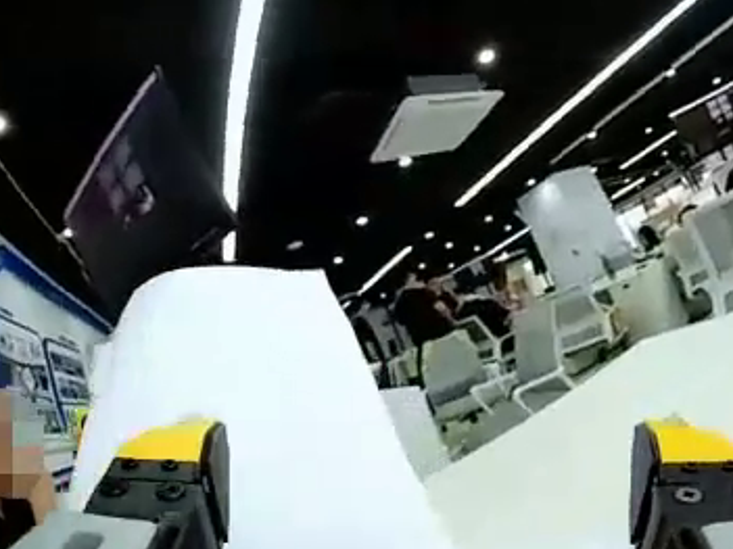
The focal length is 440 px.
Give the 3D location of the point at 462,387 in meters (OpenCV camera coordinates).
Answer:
(0.681, 0.835, 3.090)

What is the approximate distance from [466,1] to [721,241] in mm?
2322

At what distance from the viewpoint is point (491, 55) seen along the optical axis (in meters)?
3.268

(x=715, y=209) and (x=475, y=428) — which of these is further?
(x=475, y=428)

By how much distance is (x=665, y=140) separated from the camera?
456.9 centimetres

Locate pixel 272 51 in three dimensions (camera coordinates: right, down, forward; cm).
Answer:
(-66.5, -145.0, 259.8)

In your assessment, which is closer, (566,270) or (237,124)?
(237,124)

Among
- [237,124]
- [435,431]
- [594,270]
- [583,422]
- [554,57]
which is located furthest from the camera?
[594,270]

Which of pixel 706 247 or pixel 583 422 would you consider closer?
pixel 583 422

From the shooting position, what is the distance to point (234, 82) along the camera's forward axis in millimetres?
2245

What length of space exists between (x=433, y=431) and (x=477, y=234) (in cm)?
377.0

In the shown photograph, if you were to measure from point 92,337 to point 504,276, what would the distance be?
512.3 centimetres

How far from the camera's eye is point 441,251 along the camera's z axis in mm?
5546

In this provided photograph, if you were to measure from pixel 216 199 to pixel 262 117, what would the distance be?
107.58 inches

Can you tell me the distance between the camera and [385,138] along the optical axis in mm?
3454

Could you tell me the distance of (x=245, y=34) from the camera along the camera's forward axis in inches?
75.22

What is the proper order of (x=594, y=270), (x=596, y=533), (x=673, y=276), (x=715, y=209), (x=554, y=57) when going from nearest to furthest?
1. (x=596, y=533)
2. (x=715, y=209)
3. (x=673, y=276)
4. (x=554, y=57)
5. (x=594, y=270)

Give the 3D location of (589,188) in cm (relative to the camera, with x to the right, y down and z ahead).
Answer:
(299.8, -112.8, 529.7)

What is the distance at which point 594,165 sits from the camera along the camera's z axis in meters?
5.360

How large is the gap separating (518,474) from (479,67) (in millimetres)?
3616

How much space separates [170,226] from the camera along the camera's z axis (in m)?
0.830

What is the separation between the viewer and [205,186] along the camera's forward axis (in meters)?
0.760

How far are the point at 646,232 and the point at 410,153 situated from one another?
2.761 m
